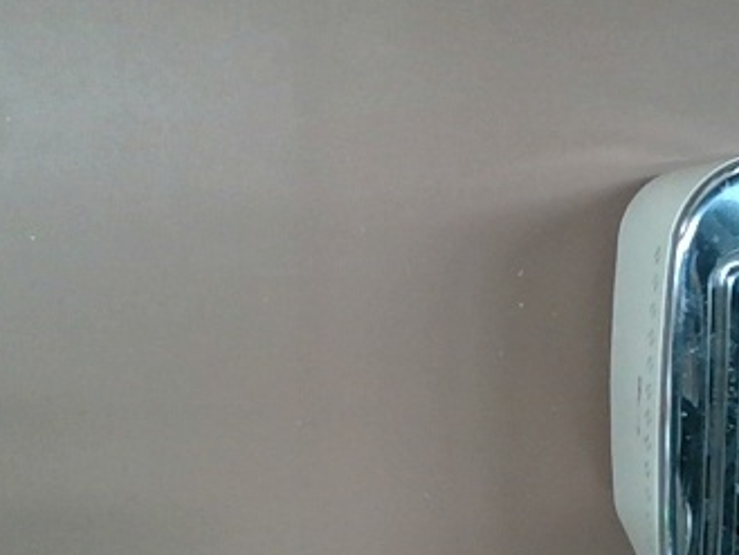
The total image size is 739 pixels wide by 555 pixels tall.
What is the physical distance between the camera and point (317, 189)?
1.869 feet

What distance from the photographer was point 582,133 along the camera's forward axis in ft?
1.79

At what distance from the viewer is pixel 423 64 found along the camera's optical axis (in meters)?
0.56

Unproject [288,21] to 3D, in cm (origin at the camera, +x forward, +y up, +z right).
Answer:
(56.5, 15.6, -4.8)

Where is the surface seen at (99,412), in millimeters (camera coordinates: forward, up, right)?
(598, -91, -178)

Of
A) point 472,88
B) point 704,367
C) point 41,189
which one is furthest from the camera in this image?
point 41,189

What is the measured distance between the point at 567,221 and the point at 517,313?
6.7cm

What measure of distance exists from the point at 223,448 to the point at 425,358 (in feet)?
0.49

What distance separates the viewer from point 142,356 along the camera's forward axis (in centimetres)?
59.2

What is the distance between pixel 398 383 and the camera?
1.878 ft

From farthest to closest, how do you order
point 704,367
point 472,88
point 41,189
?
point 41,189
point 472,88
point 704,367

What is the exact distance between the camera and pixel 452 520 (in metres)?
0.57

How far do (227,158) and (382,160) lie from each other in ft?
0.32

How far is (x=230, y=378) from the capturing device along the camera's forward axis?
0.59 meters

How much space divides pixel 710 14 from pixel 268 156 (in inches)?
11.39

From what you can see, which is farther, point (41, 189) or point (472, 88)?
point (41, 189)

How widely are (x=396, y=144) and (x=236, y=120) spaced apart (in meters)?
0.10

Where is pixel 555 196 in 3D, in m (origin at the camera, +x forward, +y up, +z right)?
(0.551, 0.051, 0.119)

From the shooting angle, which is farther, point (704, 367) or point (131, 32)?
point (131, 32)

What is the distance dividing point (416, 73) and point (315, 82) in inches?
2.49

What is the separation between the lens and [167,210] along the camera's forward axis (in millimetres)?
583

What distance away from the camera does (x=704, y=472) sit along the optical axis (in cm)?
37.8
